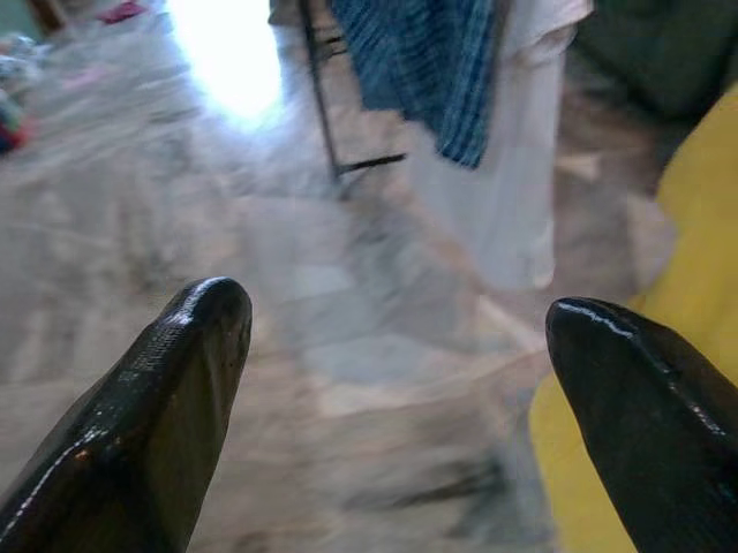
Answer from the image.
What distance separates point (375, 505) from the camera, in mm?
735
Tell me the distance from the viewpoint to point (266, 438). Report lengths in mm.
799
From the camera, how far is point (641, 388), in mm?
70
Quick one: depth of point (292, 447), in mm?
788
Estimate the distance from the camera to point (280, 257). Report lengths in mm.
1035
what's the real distance point (164, 255) to point (292, 447)
Report lengths in mm.
573
Say the depth of point (164, 255). Report lengths in mm.
1086
